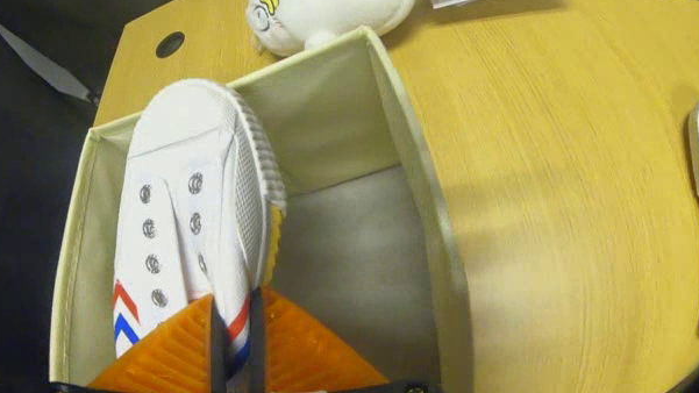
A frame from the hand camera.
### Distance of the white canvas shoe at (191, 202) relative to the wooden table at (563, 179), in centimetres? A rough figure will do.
28

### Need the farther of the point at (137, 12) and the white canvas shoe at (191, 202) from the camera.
point at (137, 12)

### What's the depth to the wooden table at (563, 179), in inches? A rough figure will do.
11

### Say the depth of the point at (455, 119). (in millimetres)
319

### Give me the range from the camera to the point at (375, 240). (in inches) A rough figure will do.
12

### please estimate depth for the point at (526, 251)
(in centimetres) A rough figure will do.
27

